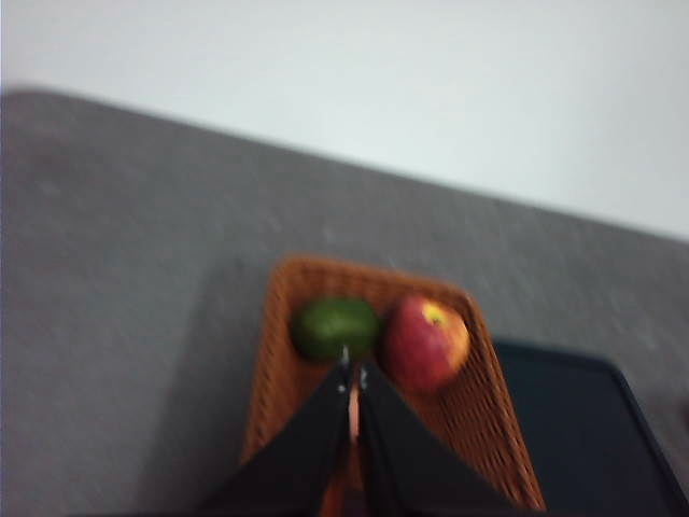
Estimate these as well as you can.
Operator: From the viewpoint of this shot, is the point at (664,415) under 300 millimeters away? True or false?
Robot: False
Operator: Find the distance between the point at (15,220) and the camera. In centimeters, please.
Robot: 47 centimeters
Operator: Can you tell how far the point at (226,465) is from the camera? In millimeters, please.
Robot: 350 millimeters
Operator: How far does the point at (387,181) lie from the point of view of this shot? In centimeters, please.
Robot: 74 centimeters
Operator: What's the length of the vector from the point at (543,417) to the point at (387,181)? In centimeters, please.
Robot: 41 centimeters
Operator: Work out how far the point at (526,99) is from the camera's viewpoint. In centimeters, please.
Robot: 70 centimeters
